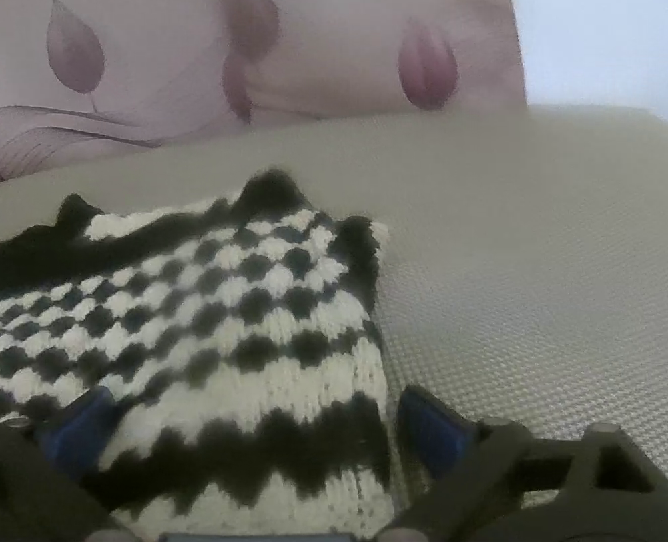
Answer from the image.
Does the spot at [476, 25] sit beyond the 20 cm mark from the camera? yes
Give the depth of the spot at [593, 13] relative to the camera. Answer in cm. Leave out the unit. 38.6
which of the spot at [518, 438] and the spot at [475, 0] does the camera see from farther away spot at [475, 0]
